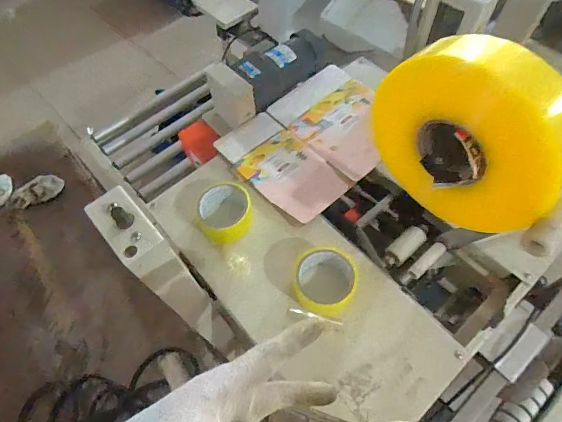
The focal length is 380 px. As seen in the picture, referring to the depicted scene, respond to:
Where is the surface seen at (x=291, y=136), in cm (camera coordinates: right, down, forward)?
(2.0, -14.3, 73.3)

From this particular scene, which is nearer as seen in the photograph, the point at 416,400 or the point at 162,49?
the point at 416,400

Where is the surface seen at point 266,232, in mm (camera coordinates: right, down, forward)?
(-24, 36, 634)

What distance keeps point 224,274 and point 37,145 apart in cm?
89.8

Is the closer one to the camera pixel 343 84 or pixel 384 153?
pixel 384 153

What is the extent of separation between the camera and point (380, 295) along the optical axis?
58.4 cm

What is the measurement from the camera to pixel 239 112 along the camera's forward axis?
2.433ft

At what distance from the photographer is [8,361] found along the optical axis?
0.859m

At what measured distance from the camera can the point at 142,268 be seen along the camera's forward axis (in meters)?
0.435

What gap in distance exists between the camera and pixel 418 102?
42.5 centimetres

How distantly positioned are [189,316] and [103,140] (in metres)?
0.814

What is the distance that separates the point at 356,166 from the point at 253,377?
0.490 m

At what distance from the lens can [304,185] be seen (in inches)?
26.70

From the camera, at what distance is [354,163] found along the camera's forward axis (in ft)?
2.280

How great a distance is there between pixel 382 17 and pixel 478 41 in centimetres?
98.0

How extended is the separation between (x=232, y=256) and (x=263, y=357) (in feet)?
1.122

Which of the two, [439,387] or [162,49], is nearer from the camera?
[439,387]

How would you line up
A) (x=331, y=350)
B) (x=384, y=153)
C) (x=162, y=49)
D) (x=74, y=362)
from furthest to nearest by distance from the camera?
1. (x=162, y=49)
2. (x=74, y=362)
3. (x=331, y=350)
4. (x=384, y=153)

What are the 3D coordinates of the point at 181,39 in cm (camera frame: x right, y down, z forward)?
(-55.6, -96.0, 213.5)

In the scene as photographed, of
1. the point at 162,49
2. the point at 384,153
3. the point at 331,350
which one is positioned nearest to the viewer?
the point at 384,153

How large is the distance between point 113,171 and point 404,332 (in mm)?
895

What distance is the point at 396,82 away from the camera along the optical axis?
0.420 meters

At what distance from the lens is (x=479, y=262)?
0.598 meters
